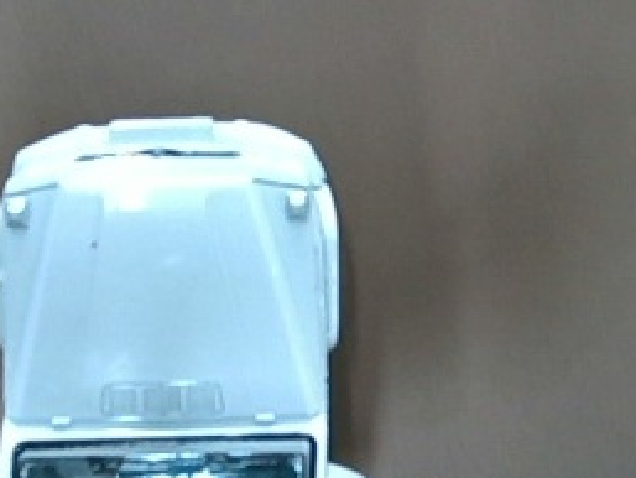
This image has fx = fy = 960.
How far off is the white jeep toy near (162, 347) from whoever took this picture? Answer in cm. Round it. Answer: approximately 14 centimetres
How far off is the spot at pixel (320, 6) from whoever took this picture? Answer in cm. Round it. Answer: approximately 16 centimetres
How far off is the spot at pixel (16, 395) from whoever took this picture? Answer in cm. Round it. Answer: approximately 13 centimetres
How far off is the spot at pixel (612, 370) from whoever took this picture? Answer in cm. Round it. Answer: approximately 18 centimetres
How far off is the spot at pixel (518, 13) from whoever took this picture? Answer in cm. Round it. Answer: approximately 16 centimetres
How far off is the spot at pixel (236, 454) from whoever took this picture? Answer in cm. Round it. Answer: approximately 13 centimetres
